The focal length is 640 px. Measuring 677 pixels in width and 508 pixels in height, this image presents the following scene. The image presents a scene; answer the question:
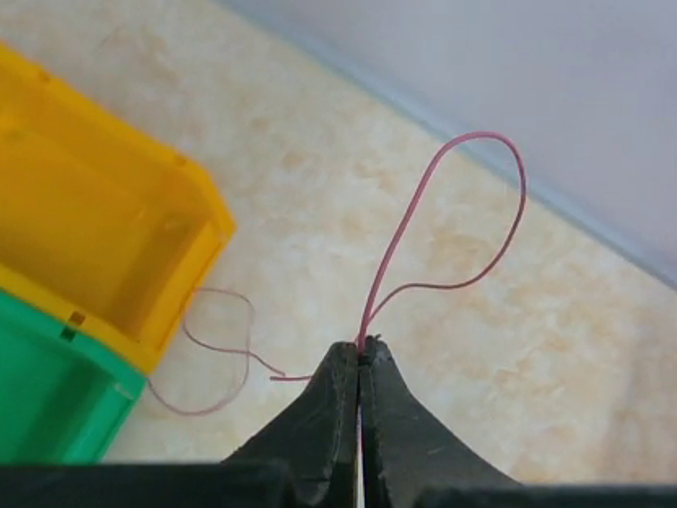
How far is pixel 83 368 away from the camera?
409 millimetres

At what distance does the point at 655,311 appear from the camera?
0.656 m

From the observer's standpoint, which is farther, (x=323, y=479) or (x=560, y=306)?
(x=560, y=306)

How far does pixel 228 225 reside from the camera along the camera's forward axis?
0.443m

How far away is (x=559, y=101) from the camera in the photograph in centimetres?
51.2

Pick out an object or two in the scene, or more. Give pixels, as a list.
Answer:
- thin pink cable [462, 209]

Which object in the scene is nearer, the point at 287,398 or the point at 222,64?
the point at 287,398

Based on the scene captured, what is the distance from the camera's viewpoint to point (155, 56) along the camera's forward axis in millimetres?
486

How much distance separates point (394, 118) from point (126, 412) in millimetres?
331

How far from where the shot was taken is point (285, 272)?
494 millimetres

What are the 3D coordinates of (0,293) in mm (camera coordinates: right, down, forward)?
(-179, 21, 340)

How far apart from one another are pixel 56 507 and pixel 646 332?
2.296 feet

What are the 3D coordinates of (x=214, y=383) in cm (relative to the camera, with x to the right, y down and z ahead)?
(-8.9, 9.3, 45.5)

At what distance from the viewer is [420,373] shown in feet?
1.726

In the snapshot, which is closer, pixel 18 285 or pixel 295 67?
pixel 18 285

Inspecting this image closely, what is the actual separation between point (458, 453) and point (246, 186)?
1.407 ft

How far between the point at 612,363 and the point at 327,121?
1.197 feet

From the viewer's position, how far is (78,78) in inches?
18.08
